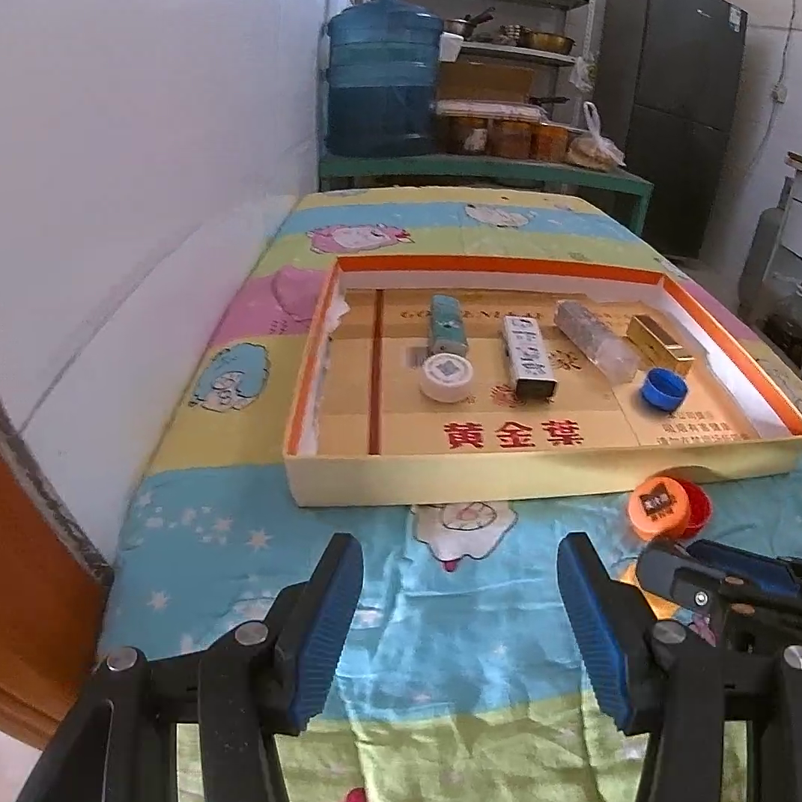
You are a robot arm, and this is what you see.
Input: If you extend the line from the white round cap at pixel 448,376 through the blue bottle cap at pixel 664,389 beyond the blue bottle cap at pixel 664,389, does it keep heading left or right horizontally?
Output: right
Input: With the gripper at the image centre, which of its sides is more likely to bump the blue bottle cap at pixel 664,389, left or right?
Output: right
